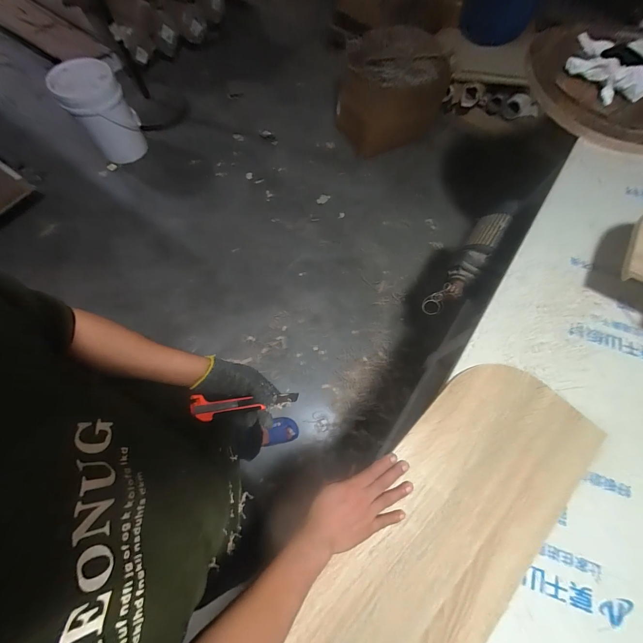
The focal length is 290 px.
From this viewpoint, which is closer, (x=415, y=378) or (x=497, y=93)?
(x=415, y=378)

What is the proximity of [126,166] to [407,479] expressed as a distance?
6.705 ft

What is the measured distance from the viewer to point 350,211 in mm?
1691

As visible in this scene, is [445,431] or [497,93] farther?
[497,93]

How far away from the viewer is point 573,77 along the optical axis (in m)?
0.863

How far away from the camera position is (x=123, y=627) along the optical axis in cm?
18.1

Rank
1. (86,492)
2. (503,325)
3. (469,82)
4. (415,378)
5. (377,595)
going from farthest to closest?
(469,82) > (415,378) > (503,325) > (377,595) > (86,492)

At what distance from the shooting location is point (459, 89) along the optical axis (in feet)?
6.669

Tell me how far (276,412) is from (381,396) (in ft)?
1.517

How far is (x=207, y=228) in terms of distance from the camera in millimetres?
1493

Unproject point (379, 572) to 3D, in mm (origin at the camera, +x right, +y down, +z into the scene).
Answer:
(80, 346, 397)

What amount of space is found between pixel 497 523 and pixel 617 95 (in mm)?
1187

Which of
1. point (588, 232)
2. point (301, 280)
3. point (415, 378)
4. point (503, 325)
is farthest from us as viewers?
point (301, 280)

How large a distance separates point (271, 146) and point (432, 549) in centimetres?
198.0

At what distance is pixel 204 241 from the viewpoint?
1.471 m

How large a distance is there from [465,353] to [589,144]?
752 millimetres

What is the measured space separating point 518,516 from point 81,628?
0.518m

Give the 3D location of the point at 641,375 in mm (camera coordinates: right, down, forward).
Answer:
(592, 99, 532)

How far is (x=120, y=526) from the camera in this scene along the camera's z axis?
198mm

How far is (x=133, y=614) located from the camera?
0.188m

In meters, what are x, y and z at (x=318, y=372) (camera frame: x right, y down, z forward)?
(-0.012, 0.234, 1.319)

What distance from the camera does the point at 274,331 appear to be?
1.370m

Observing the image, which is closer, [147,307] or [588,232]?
[588,232]
